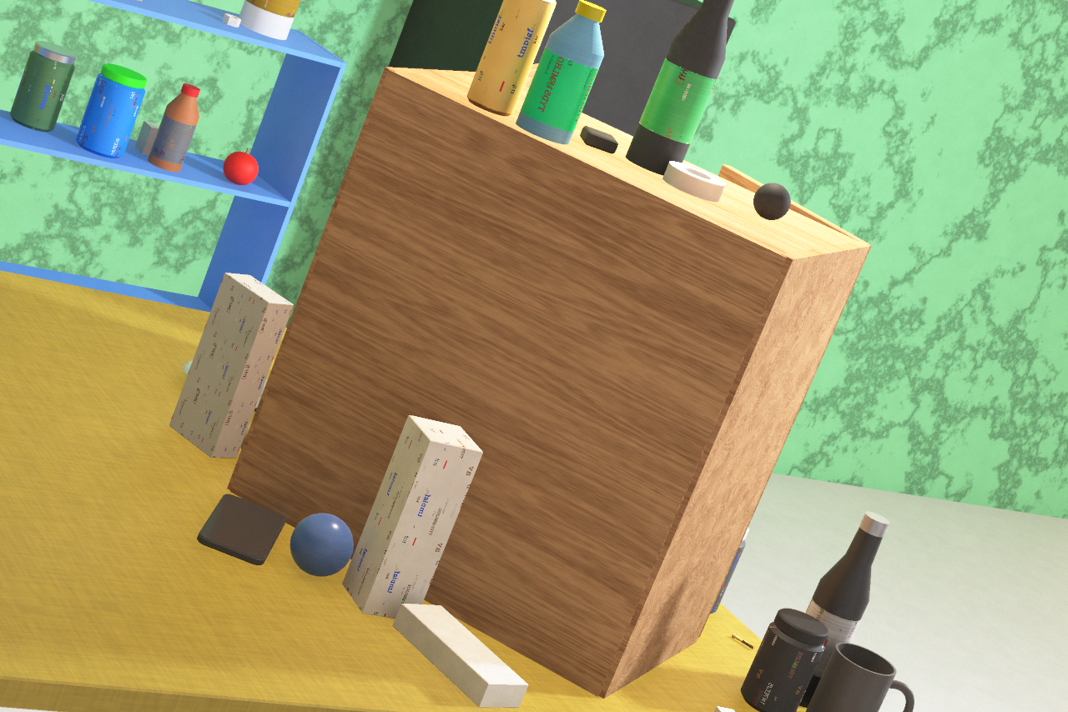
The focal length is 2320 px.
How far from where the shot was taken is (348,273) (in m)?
2.498

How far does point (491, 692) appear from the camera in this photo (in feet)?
7.499

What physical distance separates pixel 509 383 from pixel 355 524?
24.5 cm

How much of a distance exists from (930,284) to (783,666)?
4.273 meters

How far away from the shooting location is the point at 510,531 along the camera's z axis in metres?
2.449

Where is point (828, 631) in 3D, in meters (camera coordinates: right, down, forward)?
(0.325, 0.305, 2.561)

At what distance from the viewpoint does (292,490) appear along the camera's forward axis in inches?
100.37

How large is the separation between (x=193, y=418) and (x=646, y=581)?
1.991 ft

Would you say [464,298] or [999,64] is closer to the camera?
[464,298]

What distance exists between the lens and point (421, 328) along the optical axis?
246.9 centimetres

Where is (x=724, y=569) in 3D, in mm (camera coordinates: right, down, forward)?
(219, 245, 2657)

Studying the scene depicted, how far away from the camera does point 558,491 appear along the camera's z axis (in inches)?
95.40

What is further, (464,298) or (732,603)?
(732,603)

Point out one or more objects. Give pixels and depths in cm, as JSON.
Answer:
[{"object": "box", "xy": [230, 365], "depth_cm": 264.4}, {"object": "phone", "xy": [242, 529], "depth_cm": 246.5}]

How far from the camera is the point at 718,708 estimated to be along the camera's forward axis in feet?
8.040

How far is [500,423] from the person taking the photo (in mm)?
2443

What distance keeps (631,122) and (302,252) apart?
2.836ft

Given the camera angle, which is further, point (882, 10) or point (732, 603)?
point (882, 10)
